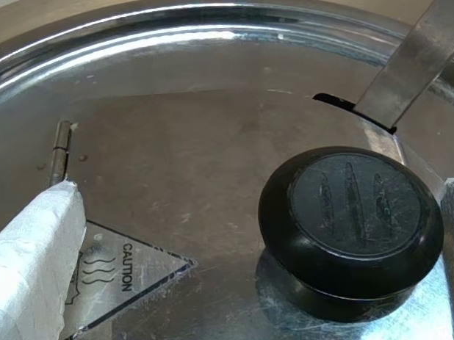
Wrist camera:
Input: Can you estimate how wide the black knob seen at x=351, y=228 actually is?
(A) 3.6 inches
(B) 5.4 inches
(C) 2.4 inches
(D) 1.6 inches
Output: D
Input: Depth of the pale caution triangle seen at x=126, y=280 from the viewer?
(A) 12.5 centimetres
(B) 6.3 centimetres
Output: A
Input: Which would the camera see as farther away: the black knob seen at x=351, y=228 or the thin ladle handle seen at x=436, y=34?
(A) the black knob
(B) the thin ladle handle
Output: B
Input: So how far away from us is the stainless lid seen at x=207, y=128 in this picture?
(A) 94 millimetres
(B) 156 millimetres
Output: B
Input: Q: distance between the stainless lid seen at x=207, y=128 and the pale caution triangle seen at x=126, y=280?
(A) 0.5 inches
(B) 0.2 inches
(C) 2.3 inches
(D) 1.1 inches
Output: C
